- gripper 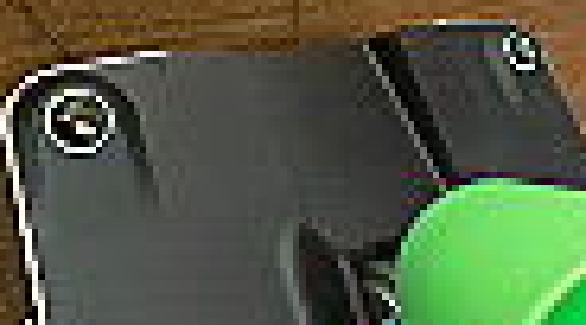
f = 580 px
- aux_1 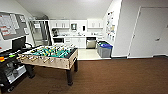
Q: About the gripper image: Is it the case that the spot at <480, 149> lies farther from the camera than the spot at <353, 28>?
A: no
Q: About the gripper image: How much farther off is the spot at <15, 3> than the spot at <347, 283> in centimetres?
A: about 22.8 centimetres
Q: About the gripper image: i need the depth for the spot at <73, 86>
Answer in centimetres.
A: about 50.2 centimetres
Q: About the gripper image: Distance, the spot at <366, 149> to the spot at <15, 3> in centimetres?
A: about 46.1 centimetres
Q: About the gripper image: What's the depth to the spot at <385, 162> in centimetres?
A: about 63.6 centimetres
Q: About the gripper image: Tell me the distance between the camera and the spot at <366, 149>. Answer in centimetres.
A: about 63.7 centimetres
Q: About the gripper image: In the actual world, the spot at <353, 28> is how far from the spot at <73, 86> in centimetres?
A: about 39.6 centimetres
